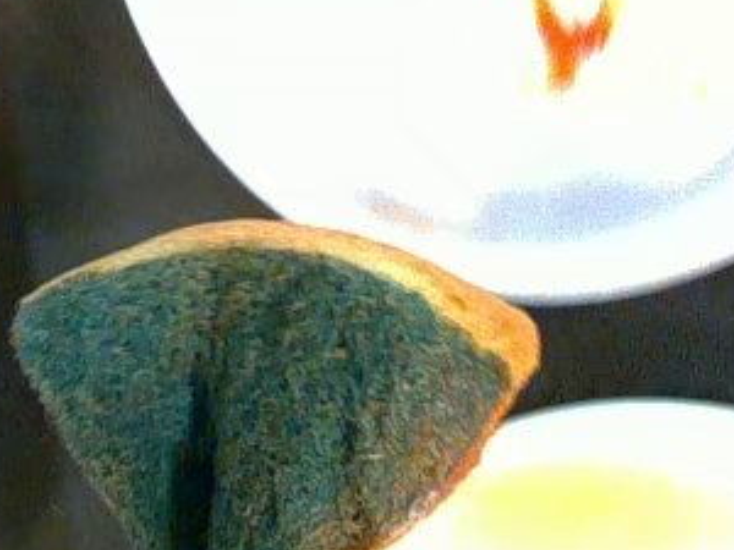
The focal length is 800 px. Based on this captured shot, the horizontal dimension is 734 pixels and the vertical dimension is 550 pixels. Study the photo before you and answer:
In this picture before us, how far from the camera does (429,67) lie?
18.2cm

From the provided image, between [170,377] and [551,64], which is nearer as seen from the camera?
[170,377]

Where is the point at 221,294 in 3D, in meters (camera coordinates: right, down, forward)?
(-0.015, 0.002, 0.082)

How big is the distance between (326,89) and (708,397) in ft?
0.356

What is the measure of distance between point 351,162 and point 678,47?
76 millimetres

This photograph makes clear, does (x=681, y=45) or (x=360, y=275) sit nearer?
(x=360, y=275)

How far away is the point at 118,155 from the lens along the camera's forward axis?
18.0 centimetres

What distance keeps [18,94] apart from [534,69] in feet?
0.385

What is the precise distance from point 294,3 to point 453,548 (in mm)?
124

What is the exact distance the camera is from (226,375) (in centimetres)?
8.0

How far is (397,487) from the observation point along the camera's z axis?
8.1 centimetres

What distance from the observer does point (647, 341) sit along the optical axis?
0.615 feet

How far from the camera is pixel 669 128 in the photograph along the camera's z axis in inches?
7.42

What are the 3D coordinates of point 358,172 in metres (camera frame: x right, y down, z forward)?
(-0.003, -0.022, 0.179)

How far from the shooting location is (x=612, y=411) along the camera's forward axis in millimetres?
179

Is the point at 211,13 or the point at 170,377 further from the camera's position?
the point at 211,13

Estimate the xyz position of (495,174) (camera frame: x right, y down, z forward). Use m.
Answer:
(0.027, -0.022, 0.183)

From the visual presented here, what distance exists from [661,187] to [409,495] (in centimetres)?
12.9

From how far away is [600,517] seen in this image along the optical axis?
0.179m

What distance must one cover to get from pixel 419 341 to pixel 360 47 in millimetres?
112

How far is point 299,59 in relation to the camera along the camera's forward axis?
0.178 meters
